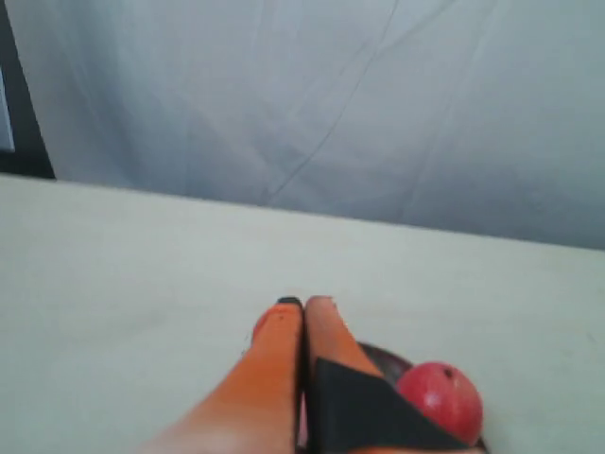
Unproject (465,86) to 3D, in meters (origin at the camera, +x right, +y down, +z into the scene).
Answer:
(0.264, -0.191, 0.749)

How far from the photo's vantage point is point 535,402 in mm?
541

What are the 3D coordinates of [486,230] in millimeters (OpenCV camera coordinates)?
(372, 49, 939)

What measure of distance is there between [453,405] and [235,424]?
0.41m

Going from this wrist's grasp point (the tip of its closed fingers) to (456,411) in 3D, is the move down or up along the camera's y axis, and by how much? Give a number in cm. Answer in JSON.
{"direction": "down", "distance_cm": 15.0}

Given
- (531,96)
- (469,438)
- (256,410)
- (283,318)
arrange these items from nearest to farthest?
(256,410) → (283,318) → (469,438) → (531,96)

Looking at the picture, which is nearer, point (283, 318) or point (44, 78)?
point (283, 318)

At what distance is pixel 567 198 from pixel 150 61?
78.4 centimetres

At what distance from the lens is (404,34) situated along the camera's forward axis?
0.70 meters

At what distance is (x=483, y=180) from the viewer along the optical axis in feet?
2.84

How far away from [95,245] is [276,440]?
57.1 centimetres

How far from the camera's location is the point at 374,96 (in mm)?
758

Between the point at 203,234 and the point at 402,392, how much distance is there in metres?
0.33

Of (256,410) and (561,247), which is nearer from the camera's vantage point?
(256,410)

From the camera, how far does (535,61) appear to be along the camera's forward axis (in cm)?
72.4

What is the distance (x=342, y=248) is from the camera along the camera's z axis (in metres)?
0.69

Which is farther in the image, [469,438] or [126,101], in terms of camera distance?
[126,101]

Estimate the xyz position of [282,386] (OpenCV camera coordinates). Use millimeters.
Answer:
(-3, 29, 76)

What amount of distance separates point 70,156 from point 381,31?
559mm

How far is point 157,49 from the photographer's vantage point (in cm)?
68.8

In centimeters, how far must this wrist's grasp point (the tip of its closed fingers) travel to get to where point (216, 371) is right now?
39.3

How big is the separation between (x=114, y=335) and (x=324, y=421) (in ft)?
1.54

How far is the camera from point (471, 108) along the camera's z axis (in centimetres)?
77.3

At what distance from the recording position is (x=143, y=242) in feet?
1.96

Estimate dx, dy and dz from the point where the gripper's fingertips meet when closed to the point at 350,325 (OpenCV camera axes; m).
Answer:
(0.059, 0.114, 0.449)

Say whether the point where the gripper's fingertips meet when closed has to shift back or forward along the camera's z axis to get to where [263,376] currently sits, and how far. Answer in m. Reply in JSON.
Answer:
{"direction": "back", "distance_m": 0.041}

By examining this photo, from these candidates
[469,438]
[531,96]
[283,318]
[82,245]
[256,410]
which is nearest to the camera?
[256,410]
